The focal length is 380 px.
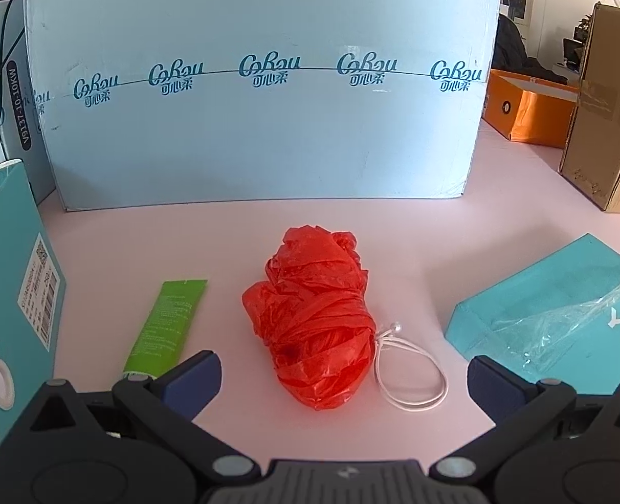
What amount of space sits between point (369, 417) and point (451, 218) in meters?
0.24

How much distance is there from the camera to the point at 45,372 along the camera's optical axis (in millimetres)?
197

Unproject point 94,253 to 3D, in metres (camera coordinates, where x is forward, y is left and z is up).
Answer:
(0.320, 0.205, 0.001)

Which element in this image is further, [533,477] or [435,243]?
[435,243]

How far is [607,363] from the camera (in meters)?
0.17

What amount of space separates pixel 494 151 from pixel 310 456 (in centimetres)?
53.2

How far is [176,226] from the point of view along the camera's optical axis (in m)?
0.35

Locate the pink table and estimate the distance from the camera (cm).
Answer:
(520, 242), 33.3 cm

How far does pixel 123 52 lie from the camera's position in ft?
0.93

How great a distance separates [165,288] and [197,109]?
0.541ft

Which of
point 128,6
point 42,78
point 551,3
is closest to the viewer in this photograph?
point 128,6

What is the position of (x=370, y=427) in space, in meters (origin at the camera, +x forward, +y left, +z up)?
(0.191, -0.032, -0.096)

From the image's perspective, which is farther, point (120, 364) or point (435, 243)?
point (435, 243)

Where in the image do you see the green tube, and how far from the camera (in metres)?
(170, 324), 0.241 metres

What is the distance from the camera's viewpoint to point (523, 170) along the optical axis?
1.580 ft

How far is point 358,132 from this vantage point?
0.35m

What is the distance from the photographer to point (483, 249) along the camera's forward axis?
1.060ft

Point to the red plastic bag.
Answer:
[313, 329]

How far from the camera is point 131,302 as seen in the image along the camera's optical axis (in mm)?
269

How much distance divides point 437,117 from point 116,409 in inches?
13.82
